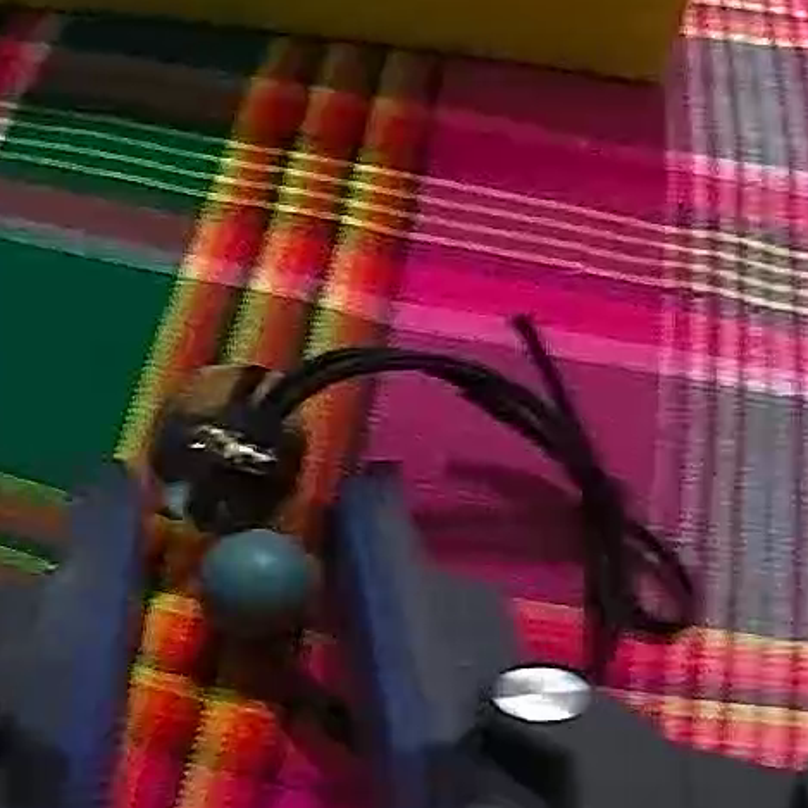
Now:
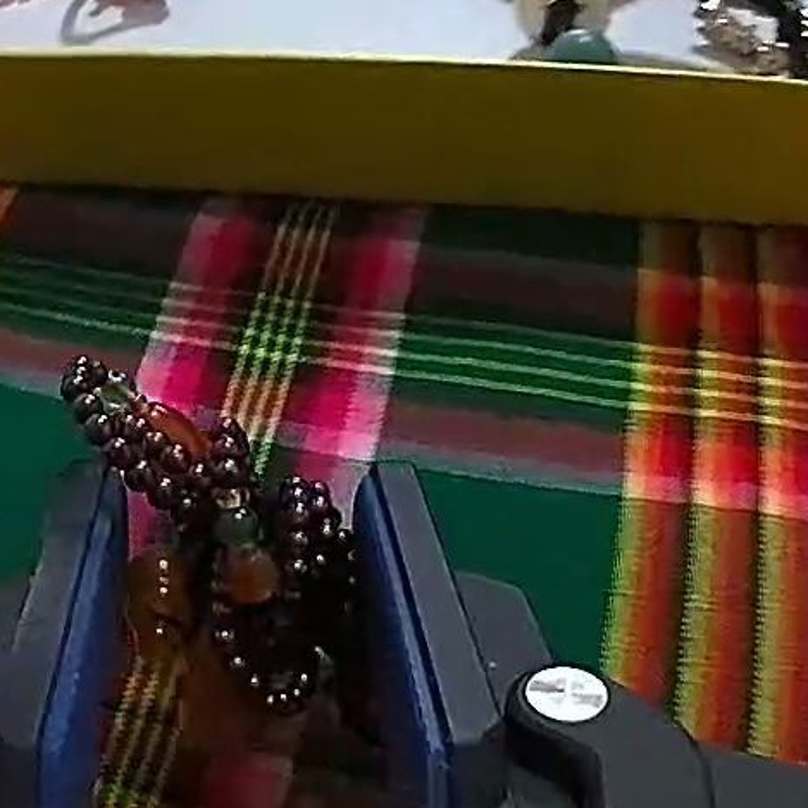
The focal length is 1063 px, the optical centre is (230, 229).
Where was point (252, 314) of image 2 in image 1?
out of view
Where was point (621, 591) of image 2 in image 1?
[156, 362]
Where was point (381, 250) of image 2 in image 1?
[15, 48]
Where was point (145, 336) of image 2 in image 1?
out of view
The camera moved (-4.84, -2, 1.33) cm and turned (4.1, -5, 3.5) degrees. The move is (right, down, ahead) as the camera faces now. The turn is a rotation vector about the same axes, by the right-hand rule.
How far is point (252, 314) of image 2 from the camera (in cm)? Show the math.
Same point in image 1: out of view, so can't triangulate
Estimated depth ≈ 17.2 cm
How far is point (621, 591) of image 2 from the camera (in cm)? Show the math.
Same point in image 1: (156, 362)
Lens distortion: too large to triangulate
Estimated depth ≈ 13.0 cm
